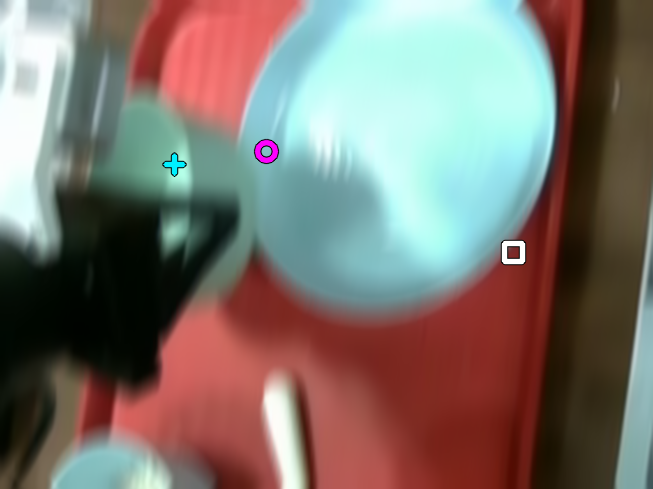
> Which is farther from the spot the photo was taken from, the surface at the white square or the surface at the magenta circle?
the surface at the magenta circle
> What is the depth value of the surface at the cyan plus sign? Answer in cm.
36.1cm
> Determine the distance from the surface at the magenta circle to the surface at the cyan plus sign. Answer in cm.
8.6cm
